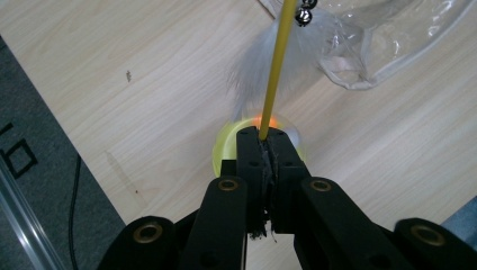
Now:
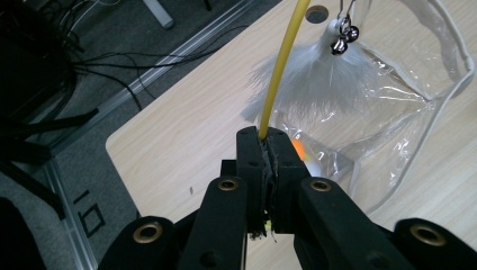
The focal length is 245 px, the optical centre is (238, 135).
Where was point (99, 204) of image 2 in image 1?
[28, 139]
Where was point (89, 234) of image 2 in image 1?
[17, 175]
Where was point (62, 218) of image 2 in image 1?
out of view
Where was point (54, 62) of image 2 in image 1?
out of view
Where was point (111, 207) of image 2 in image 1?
[45, 143]
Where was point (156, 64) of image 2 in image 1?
out of view
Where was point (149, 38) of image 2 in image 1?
out of view
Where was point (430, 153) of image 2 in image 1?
[455, 28]
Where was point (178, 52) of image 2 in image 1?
out of view
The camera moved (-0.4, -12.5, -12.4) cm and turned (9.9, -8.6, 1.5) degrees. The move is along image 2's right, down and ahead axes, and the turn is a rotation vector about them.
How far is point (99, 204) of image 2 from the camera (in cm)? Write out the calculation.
In image 1: (28, 139)
Lens distortion: small
With the camera's turn undone = (28, 139) rotated by (-9.9, 8.6, -1.5) degrees = (83, 184)
Parallax in y = 184 − 204 = -20 px
Pixels from centre = 184 − 135 = 49 px
Depth = (focal length × move down − pixels from centre × move ahead) / parallax = (245 × (-12.5) − 49 × (-12.4)) / (-20) = (-3062.5 − (-607.6)) / (-20) = -2454.9 / (-20) = 122.7 cm
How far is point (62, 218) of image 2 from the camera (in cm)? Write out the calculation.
In image 1: out of view, so can't triangulate
Depth by eye ≈ 122.7 cm
